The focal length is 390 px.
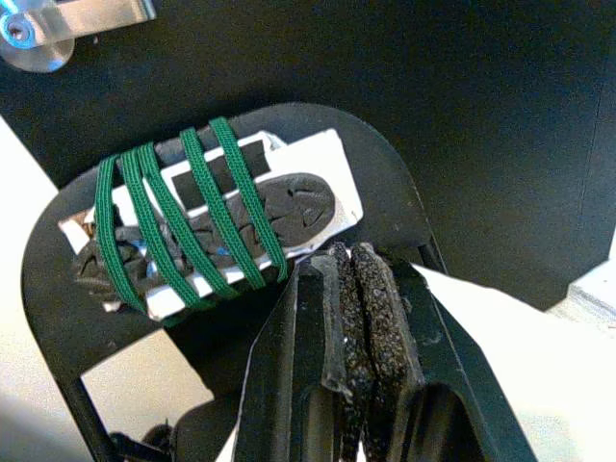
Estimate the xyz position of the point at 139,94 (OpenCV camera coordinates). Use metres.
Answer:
(-0.172, -0.134, 0.398)

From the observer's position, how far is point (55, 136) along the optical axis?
1.279 ft

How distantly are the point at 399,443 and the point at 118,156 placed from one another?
0.399 metres

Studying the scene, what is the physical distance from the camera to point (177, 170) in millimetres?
365

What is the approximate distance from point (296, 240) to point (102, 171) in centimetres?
19.7

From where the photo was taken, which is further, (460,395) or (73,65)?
(73,65)

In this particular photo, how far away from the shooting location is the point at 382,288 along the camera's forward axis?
7.6 cm

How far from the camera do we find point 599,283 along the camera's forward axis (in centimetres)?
99.9

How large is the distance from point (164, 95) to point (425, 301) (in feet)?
1.324

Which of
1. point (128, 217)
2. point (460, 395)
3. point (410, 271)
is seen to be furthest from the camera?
point (128, 217)

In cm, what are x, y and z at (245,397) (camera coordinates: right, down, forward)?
(-1.0, 2.7, 6.2)

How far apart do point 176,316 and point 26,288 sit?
5.84 inches

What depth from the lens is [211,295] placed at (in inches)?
15.21

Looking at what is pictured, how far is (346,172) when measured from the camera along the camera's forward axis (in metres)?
0.381

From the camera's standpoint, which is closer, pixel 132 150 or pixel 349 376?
pixel 349 376

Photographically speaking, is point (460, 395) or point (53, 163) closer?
point (460, 395)

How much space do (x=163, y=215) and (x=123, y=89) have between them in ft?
0.460

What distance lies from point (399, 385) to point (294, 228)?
31.0 centimetres

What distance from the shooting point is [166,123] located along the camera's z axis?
0.420 m

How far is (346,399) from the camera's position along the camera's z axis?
0.061 meters

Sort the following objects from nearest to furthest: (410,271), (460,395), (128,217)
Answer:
(460,395) → (410,271) → (128,217)

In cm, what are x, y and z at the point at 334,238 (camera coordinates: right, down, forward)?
(2.6, 1.2, 39.0)

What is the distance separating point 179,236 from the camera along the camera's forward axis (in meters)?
0.356
